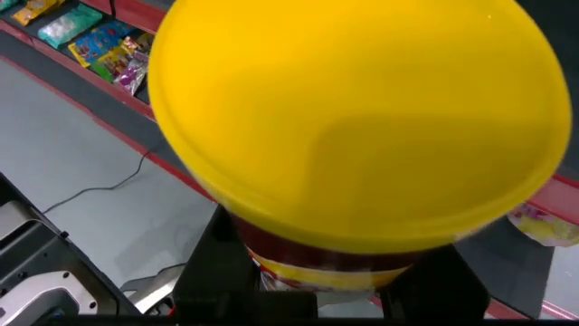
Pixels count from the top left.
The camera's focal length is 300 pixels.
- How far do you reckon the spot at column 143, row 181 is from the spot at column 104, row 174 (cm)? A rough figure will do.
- Approximately 20 cm.
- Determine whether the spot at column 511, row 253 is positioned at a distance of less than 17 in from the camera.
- No.
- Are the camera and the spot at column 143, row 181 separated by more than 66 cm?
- Yes.
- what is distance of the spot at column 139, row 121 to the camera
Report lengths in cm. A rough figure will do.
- Approximately 138 cm.
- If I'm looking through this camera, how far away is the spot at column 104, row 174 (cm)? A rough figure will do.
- Approximately 137 cm.
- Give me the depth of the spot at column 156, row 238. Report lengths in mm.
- Approximately 1230 mm.
